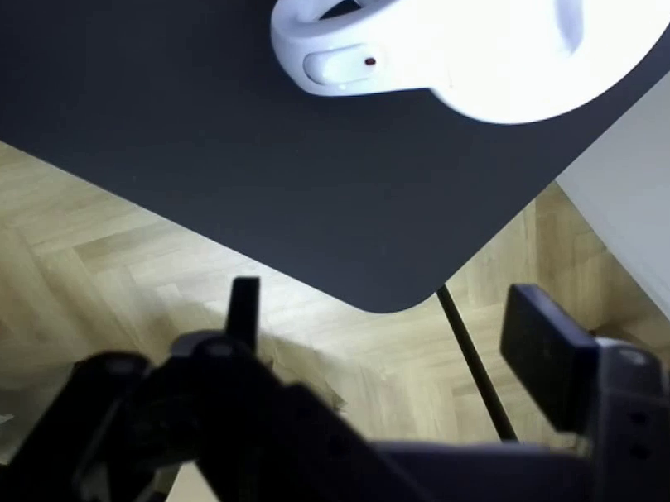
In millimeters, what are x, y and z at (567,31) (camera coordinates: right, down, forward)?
(103, -99, 283)

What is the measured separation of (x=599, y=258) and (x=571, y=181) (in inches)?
19.01

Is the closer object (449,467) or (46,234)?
(449,467)

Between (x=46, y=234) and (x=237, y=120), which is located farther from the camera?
(x=46, y=234)

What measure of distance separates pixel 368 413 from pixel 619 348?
1913 mm

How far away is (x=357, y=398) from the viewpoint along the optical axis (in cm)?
192.3

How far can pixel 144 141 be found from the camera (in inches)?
18.34

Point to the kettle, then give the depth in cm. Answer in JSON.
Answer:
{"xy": [513, 27], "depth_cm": 27.7}

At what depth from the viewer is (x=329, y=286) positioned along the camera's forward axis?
1.947ft

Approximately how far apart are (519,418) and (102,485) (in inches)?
86.18

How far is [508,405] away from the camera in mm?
2068

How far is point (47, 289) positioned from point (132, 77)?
3.911 feet

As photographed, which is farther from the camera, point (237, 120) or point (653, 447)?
point (237, 120)

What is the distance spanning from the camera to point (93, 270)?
145.1 cm

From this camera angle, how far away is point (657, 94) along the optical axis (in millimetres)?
1339

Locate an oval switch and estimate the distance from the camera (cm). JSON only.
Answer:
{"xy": [339, 65], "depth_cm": 27.6}

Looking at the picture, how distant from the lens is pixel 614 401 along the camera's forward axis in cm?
10.5

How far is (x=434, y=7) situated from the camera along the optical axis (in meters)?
0.26

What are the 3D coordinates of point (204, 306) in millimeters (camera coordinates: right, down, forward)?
(-348, 147, 1587)
